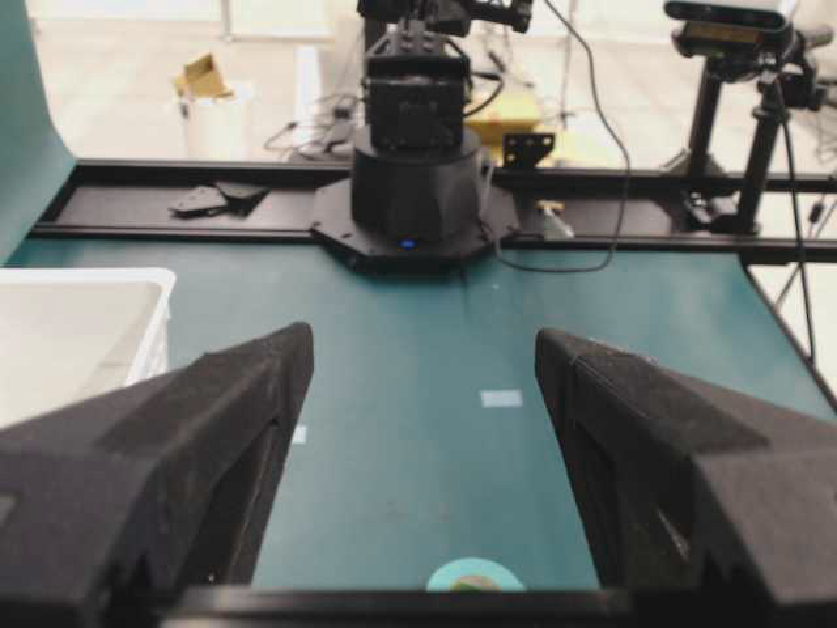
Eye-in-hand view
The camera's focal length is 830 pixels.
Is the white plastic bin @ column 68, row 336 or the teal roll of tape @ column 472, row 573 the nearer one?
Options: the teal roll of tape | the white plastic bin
the teal roll of tape

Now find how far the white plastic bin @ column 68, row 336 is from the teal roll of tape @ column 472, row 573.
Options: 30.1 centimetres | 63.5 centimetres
30.1 centimetres

